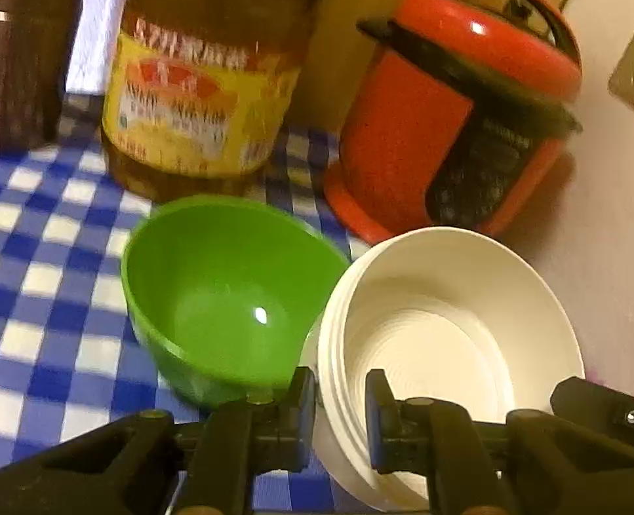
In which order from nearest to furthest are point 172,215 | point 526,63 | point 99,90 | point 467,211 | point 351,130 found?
point 172,215, point 526,63, point 467,211, point 351,130, point 99,90

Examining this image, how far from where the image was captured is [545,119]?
37.8 centimetres

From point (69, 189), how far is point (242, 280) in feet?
0.613

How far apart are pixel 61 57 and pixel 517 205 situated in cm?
45.8

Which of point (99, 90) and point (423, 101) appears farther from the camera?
point (99, 90)

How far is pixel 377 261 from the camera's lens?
0.178 meters

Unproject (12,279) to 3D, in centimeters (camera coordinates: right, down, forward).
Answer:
(-21.5, 1.5, 29.7)

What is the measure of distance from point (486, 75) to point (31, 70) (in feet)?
1.292

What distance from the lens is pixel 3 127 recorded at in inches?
14.76

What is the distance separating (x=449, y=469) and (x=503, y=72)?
0.377m

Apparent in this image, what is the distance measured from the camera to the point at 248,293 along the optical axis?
0.342 meters

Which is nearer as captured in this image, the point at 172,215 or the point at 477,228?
the point at 172,215

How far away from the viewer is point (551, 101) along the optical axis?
39.1 cm

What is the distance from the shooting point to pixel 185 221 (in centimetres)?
31.0

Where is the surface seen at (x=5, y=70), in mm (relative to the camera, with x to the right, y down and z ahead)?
(-276, -163, 344)

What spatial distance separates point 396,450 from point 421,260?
0.363ft

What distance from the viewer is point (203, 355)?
1.000ft

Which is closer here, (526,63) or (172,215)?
(172,215)

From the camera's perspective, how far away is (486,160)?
39.3 centimetres

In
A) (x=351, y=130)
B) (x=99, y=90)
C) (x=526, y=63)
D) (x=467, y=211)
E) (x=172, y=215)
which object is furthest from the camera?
(x=99, y=90)

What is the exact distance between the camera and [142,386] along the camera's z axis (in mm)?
281

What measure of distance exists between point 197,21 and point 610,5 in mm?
488

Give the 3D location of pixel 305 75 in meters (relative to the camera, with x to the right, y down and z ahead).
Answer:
(-0.016, -0.217, 0.554)
